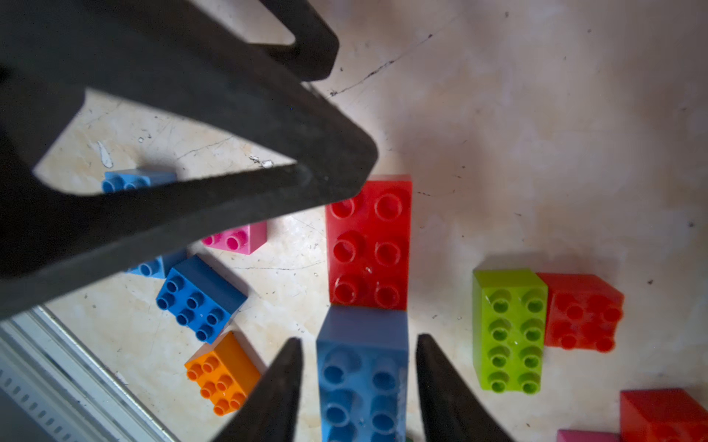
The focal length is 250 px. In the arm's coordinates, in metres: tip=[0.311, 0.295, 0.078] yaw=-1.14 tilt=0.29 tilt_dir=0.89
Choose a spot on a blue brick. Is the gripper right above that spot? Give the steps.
Blue brick: at (362, 339)
Where the gripper would land: (357, 359)
Error right in the picture ≈ 0.004 m
Error up in the picture ≈ 0.015 m
Picture right, in the arm's axes = (cos(yaw), sin(yaw)) = (cos(-1.14), sin(-1.14)) = (0.418, -0.909)
Picture up, in the arm's axes = (-sin(yaw), cos(yaw)) = (0.909, 0.418)
Move = error right · picture right + error up · picture up = 0.004 · (0.418, -0.909) + 0.015 · (0.909, 0.418) = (0.015, 0.003) m
Goal = tip + move = (0.311, 0.295) + (0.015, 0.003) = (0.326, 0.298) m
Distance to move = √(0.015² + 0.003²) = 0.015 m
Lined up (within 0.02 m)? 0.015 < 0.02, so yes
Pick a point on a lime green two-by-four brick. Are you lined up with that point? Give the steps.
Lime green two-by-four brick: at (510, 293)
Where the gripper would land: (357, 359)
Error right in the picture ≈ 0.075 m
Error up in the picture ≈ 0.006 m
Picture right, in the arm's axes = (cos(yaw), sin(yaw)) = (cos(-1.14), sin(-1.14)) = (0.418, -0.909)
Picture up, in the arm's axes = (-sin(yaw), cos(yaw)) = (0.909, 0.418)
Move = error right · picture right + error up · picture up = 0.075 · (0.418, -0.909) + 0.006 · (0.909, 0.418) = (0.037, -0.066) m
Goal = tip + move = (0.311, 0.295) + (0.037, -0.066) = (0.348, 0.229) m
Distance to move = √(0.037² + (-0.066)²) = 0.076 m
Lined up (within 0.02 m)? 0.076 ≥ 0.02, so no
